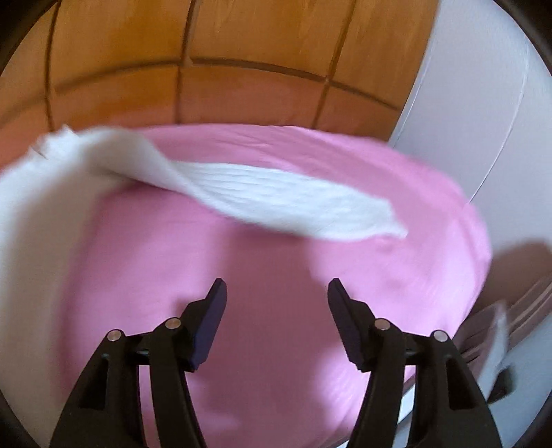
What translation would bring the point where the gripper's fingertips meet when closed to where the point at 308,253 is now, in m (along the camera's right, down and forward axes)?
(0.028, -0.015, 0.048)

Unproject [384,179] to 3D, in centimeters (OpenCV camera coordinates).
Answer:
(19.7, -8.8, 33.7)

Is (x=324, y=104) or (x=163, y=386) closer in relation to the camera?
(x=163, y=386)

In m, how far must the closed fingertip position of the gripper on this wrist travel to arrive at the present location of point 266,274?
0.026

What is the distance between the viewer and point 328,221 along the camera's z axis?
0.684 feet

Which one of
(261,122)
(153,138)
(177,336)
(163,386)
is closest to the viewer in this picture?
(163,386)

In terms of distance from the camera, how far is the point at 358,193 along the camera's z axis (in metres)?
0.254

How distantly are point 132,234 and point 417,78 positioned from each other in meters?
0.858

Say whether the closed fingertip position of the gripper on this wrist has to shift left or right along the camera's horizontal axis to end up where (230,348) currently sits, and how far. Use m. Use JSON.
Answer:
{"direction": "left", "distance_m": 0.027}

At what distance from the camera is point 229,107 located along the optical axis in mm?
433

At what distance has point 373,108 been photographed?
1.717 feet

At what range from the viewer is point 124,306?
0.328ft

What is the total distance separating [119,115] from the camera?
0.345 m

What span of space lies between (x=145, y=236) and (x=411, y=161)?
0.609 m

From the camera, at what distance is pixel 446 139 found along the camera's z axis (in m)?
0.495

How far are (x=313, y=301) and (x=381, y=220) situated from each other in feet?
0.479

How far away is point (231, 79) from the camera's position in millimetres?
385

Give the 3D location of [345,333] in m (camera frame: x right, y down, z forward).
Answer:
(0.031, 0.046, 0.081)

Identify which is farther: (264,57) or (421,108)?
(421,108)

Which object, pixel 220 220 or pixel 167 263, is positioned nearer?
pixel 167 263

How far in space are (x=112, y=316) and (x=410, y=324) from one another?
22.0cm

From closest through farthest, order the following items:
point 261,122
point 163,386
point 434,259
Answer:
point 163,386 → point 434,259 → point 261,122

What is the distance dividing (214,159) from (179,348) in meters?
0.248

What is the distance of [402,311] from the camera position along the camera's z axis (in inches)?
5.83

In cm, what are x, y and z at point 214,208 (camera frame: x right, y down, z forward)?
(-5.3, -1.8, 18.3)

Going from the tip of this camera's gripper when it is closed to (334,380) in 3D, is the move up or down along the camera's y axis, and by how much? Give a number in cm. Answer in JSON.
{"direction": "down", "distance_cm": 5.6}

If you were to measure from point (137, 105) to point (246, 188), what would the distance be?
397mm
